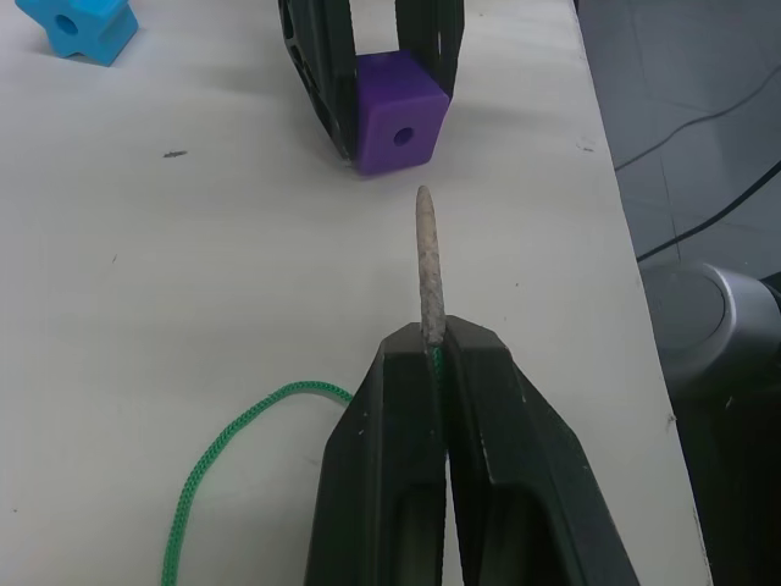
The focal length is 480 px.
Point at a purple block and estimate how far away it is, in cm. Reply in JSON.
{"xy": [403, 104], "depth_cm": 15.2}
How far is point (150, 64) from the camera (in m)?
0.200
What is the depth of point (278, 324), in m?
0.141
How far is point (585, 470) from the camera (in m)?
0.063
